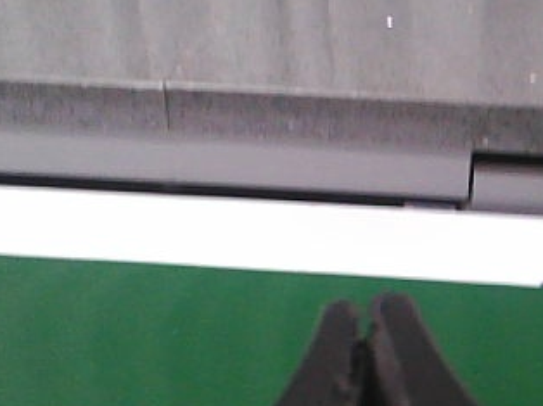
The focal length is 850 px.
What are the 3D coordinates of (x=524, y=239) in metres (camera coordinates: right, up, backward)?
(0.179, -0.026, -0.593)

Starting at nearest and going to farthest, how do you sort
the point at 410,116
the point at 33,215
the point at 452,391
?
the point at 452,391, the point at 410,116, the point at 33,215

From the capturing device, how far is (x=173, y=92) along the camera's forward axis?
61.1 cm

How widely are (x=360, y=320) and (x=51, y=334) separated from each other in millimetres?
335

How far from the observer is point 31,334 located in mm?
424

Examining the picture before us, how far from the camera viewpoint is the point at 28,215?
2.093ft

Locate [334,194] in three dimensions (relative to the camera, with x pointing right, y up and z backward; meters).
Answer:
(0.048, 0.006, -0.648)

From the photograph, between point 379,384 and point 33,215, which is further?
point 33,215

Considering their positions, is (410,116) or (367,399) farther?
(410,116)

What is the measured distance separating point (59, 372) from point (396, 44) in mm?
392

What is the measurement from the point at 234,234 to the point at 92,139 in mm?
135

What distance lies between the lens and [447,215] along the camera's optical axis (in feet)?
2.045

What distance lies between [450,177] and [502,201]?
0.045 m

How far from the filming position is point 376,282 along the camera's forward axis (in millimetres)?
442

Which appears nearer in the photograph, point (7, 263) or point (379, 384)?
point (379, 384)

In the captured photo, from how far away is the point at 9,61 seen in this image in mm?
654

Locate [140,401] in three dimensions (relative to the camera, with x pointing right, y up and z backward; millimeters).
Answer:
(-55, -84, -381)

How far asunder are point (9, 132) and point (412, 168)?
0.303m

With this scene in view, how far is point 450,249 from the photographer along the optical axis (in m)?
0.586

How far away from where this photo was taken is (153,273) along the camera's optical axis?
1.506ft

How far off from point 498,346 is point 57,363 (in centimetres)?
20.1

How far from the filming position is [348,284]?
44.1 centimetres

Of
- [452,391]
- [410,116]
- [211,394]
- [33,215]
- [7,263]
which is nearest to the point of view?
[452,391]
